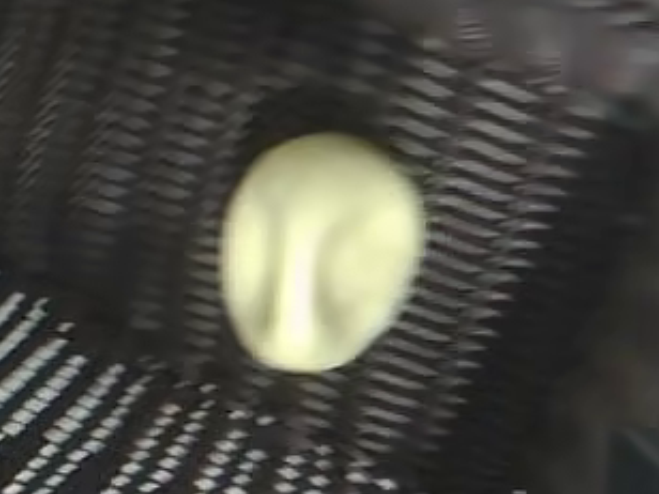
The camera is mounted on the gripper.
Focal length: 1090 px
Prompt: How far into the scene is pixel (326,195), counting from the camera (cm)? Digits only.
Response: 31.1

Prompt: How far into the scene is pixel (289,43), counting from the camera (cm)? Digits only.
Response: 31.3

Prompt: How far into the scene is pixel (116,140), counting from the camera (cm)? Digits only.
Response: 33.4

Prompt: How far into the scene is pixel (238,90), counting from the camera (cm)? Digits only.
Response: 32.0

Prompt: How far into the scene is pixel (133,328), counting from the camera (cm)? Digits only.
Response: 35.0

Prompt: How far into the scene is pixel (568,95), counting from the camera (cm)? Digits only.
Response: 29.6

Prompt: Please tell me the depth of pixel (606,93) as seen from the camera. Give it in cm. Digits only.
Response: 28.6

